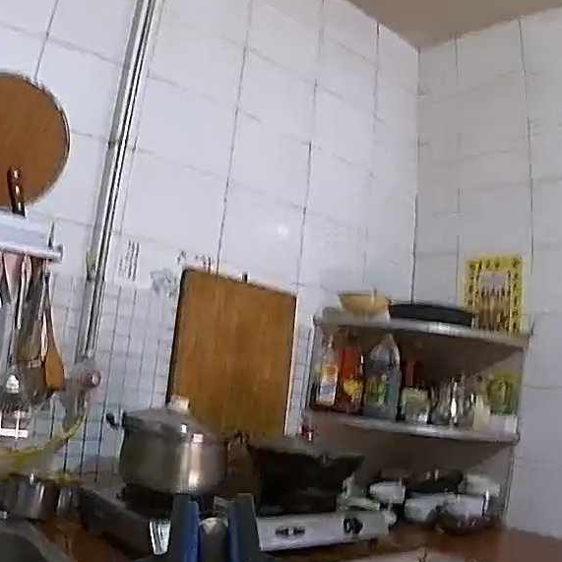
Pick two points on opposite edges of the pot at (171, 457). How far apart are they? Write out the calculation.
Actual size ~ 23.6 cm
Edges: (119, 462), (224, 437)
Size in pixels = sqrt((224 - 119)**2 + (462 - 437)**2) = 108 px
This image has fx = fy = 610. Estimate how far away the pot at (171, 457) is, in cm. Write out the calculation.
Depth = focal length * actual size / size in pixels = 610 * 23.6 / 108 = 133.3 cm
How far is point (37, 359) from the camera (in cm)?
141.7
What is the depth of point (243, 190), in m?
1.844
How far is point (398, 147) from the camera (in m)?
2.298
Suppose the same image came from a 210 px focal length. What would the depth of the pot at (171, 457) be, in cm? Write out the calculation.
Depth = focal length * actual size / size in pixels = 210 * 23.6 / 108 = 45.9 cm
